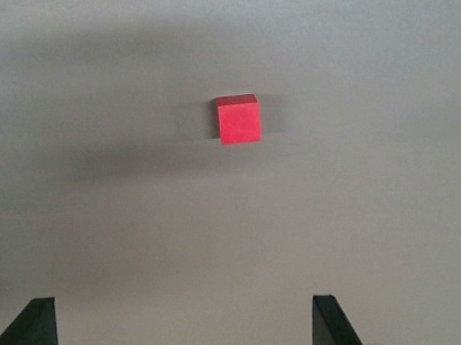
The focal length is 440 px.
Depth aside, aligning with the red cube needs a move of 3.5 centimetres right and 6.3 centimetres up.
Along the tool axis, the red cube sits beyond the tool tip by 22.0 centimetres.
